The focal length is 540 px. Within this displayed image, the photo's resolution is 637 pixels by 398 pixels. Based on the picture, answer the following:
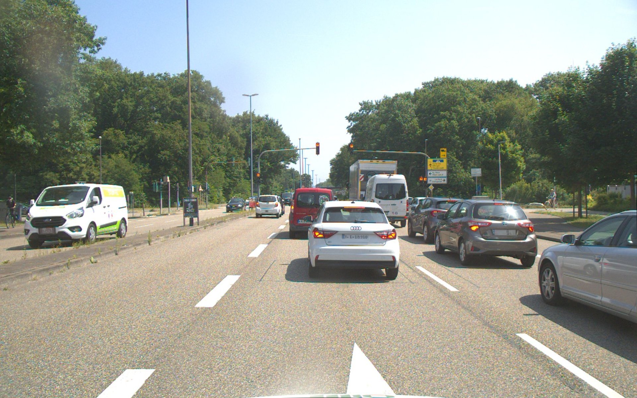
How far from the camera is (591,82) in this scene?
26.9 m

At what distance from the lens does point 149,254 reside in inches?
539

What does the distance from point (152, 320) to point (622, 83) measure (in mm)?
24924

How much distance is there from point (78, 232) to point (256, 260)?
26.0 ft

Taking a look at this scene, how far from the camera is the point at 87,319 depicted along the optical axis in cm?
652

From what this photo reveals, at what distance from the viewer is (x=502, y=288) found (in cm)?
922

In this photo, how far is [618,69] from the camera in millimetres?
24922

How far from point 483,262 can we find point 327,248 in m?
5.09

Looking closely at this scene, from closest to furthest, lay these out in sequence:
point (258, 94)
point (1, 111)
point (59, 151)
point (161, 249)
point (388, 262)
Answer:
1. point (388, 262)
2. point (161, 249)
3. point (1, 111)
4. point (59, 151)
5. point (258, 94)

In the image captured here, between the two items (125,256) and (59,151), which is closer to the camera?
(125,256)

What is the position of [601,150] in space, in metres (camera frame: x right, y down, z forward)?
(12.84, -2.00, 24.75)

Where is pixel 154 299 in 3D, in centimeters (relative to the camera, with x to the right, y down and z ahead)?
(-247, 145, 781)

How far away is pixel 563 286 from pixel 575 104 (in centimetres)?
2169

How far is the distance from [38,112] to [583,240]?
28717 millimetres

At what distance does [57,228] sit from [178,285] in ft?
33.6

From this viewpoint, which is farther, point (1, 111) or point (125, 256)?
point (1, 111)

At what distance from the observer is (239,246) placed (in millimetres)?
16056

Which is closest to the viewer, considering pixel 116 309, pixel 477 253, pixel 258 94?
pixel 116 309

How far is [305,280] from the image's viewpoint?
9.74 meters

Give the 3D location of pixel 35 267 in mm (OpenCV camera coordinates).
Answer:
(-5334, 1270, 9926)

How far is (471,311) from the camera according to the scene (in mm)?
7218

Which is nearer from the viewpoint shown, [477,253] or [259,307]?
[259,307]

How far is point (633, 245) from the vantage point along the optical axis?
652cm
